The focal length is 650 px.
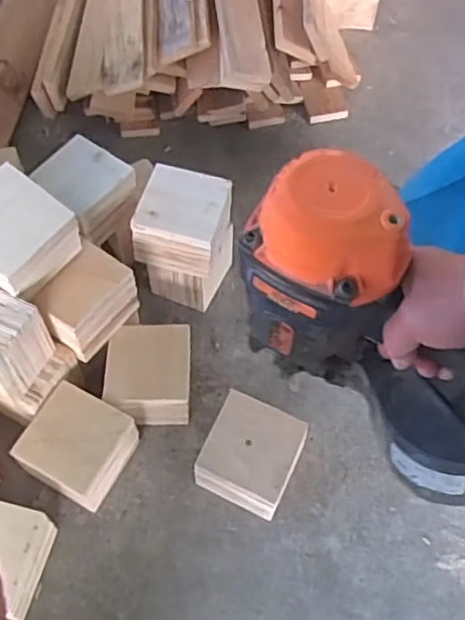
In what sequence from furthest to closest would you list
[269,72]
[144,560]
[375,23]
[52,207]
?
[375,23] → [269,72] → [144,560] → [52,207]

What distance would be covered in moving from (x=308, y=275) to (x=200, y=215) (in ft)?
0.966

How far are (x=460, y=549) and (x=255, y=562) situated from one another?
0.223 meters

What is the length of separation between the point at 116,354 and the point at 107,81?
0.384m

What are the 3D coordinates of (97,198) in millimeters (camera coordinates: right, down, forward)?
(-156, -129, 749)

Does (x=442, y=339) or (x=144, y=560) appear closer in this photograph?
(x=442, y=339)

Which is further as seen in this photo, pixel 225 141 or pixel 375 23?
pixel 375 23

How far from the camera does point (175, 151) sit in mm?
1019

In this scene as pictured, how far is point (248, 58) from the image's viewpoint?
2.844 ft

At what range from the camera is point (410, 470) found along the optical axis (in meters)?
0.581

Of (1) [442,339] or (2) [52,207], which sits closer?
(1) [442,339]

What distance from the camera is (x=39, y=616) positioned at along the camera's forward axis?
68.6 cm

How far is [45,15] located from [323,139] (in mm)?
489

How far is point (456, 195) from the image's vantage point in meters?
0.699

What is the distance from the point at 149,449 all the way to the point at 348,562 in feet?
0.835

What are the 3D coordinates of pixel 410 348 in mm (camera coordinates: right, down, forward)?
(131, 28, 482)

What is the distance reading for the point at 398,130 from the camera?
3.369 feet

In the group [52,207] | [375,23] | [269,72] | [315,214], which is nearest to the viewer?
[315,214]

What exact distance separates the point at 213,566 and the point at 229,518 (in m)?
0.052

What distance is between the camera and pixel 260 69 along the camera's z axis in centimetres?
87.8

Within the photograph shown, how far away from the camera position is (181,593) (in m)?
0.693

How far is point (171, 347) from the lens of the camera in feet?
2.455

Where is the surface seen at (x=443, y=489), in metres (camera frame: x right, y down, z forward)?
(0.184, 0.156, 0.574)
